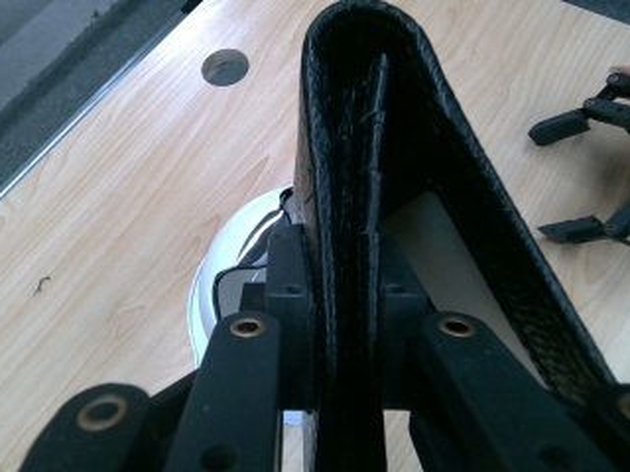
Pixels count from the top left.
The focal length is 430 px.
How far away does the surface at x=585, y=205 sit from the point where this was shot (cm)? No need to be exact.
36
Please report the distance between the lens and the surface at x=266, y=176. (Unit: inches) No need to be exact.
15
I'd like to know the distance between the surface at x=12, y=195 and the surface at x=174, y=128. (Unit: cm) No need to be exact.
16
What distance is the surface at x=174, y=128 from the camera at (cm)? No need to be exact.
40
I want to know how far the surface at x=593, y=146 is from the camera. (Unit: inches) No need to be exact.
15
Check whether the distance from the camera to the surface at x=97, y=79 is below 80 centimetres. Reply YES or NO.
NO
